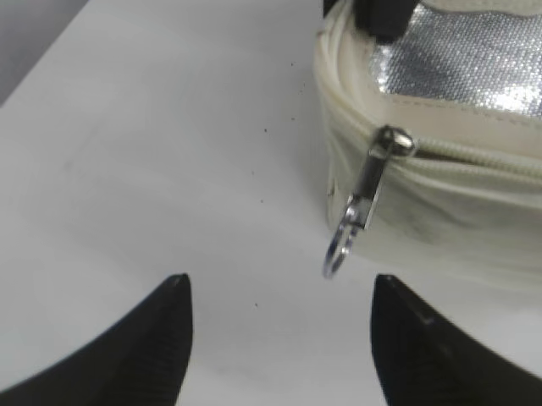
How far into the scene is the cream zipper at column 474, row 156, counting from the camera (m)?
0.115
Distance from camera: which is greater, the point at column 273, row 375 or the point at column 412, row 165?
point at column 273, row 375
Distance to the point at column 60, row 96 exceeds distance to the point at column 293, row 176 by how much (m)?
0.059
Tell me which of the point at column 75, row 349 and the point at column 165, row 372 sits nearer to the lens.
point at column 165, row 372
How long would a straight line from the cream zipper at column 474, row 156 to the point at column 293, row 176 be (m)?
0.167
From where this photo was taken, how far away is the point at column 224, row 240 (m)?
0.266
